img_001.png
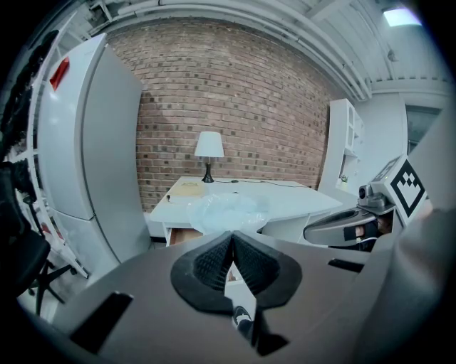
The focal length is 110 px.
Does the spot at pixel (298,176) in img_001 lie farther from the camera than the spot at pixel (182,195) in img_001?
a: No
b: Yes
b
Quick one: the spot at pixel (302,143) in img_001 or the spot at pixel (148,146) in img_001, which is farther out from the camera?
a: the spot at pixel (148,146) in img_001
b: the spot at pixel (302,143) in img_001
b
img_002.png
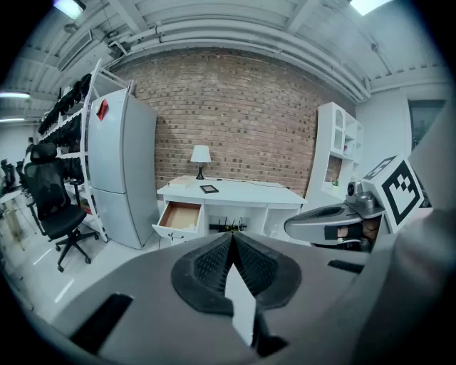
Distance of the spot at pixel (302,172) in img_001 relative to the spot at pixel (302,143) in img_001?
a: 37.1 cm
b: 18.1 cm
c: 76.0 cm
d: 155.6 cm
a
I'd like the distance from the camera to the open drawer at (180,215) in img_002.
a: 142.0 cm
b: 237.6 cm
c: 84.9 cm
c
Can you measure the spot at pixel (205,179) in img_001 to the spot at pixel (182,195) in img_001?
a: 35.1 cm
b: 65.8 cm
a
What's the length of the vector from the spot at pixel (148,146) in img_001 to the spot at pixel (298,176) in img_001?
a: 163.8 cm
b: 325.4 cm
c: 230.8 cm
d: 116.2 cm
a
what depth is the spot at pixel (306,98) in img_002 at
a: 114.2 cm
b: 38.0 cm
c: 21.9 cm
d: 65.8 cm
a
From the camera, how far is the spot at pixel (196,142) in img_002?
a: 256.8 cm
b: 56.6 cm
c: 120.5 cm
c
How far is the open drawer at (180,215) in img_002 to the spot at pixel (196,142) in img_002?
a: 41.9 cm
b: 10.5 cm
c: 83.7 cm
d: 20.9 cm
c
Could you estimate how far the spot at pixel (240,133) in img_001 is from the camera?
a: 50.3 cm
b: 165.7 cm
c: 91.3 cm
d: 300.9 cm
c
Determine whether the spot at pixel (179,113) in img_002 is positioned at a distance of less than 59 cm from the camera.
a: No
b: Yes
a
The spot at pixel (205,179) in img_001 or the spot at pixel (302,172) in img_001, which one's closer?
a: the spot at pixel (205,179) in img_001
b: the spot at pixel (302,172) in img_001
a
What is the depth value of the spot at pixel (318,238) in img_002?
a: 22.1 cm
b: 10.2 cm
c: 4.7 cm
b
